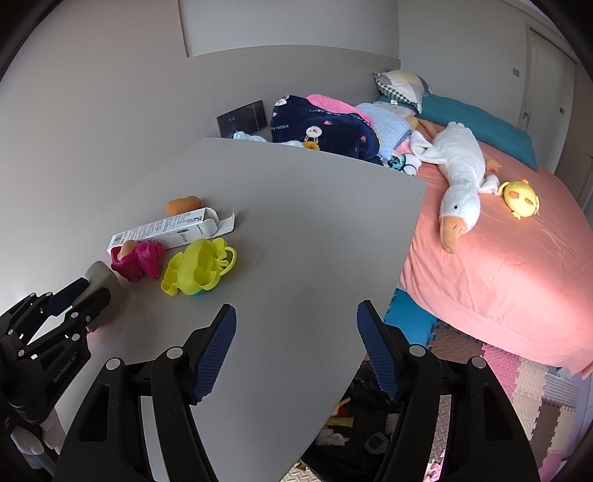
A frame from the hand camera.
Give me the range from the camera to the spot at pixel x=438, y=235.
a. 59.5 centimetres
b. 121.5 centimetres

a

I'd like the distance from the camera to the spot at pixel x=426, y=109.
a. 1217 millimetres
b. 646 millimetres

a

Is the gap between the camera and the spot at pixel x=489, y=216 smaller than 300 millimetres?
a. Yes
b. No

b

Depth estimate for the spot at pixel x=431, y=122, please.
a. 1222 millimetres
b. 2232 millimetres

a

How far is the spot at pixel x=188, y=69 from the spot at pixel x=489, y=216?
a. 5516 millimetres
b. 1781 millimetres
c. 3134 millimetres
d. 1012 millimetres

d

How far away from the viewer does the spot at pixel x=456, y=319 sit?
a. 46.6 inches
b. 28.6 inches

b

